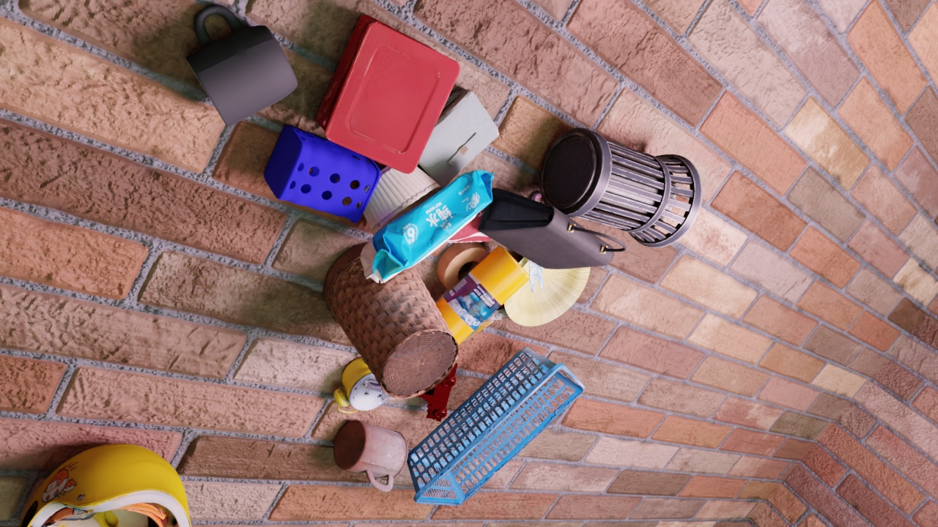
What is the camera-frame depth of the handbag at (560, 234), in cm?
102.0
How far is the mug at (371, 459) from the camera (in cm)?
119.9
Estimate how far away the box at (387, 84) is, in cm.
83.8
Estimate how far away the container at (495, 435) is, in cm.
130.8
